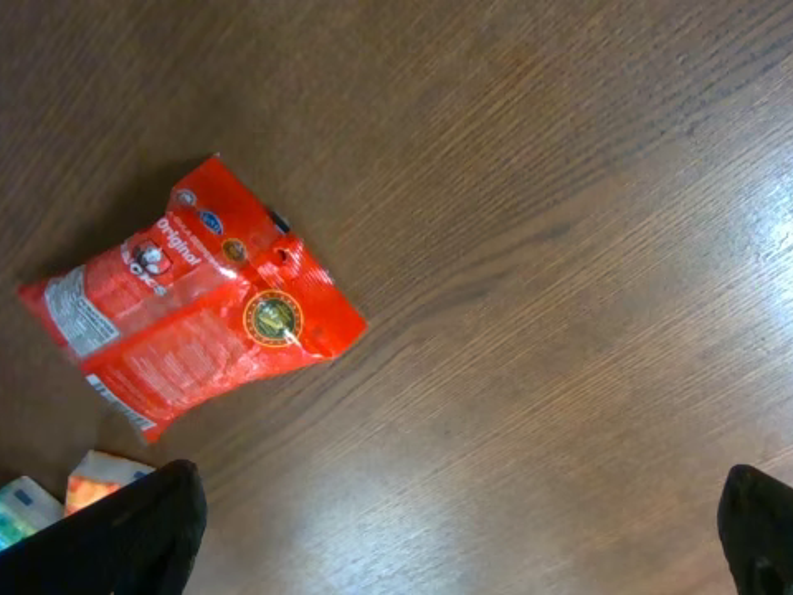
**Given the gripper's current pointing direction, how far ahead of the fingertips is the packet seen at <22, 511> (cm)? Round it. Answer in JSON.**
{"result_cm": 18}

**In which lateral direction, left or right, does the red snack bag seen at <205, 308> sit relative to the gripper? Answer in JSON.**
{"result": "left"}

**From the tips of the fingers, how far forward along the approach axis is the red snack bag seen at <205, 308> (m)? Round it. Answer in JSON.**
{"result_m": 0.16}

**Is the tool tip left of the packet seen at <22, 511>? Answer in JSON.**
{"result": false}

